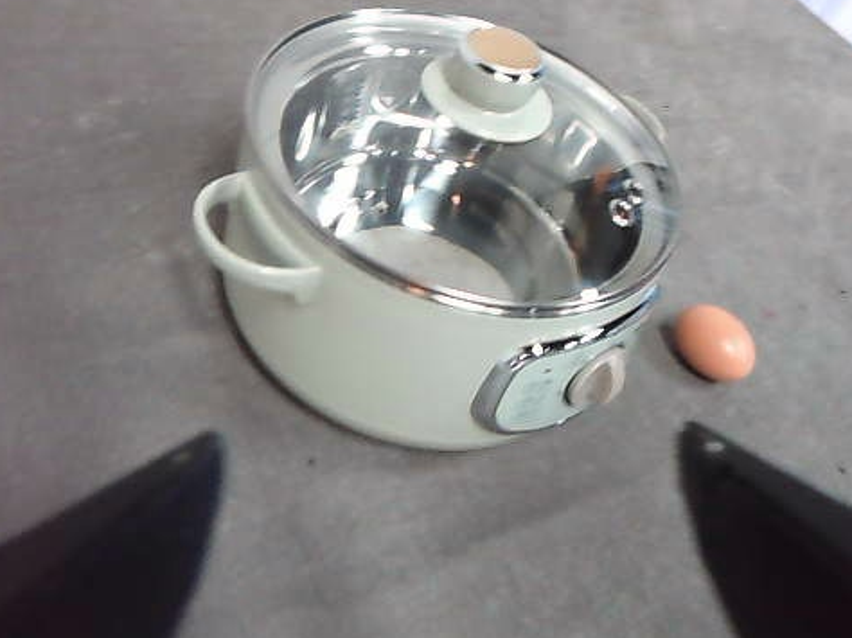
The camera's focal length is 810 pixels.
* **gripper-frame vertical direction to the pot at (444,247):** down
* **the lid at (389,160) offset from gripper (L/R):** left by 1.6 inches
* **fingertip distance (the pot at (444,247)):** 16.8 inches
